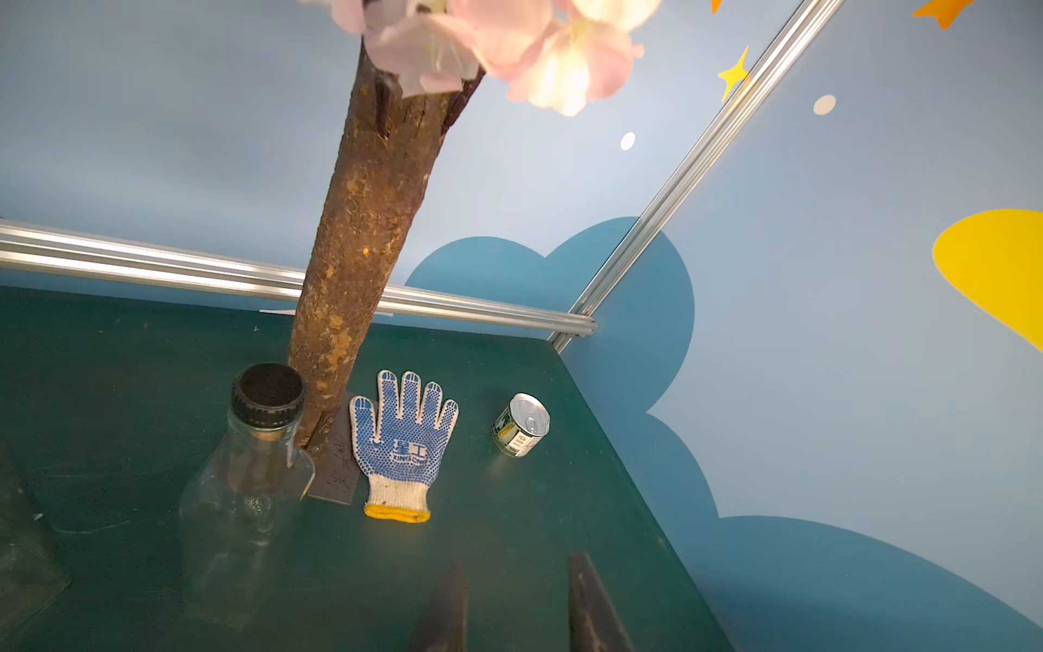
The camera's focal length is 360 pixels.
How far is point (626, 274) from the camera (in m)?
0.749
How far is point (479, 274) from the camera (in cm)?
64.0
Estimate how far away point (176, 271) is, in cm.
39.1
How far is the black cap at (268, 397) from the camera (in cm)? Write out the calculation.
Real size ~ 2.7 cm
Endpoints: (268, 363), (268, 427)
Apparent size = 427 - 363 = 64 px
Distance = focal length * real size / apparent size = 360 * 2.7 / 64 = 15.2 cm
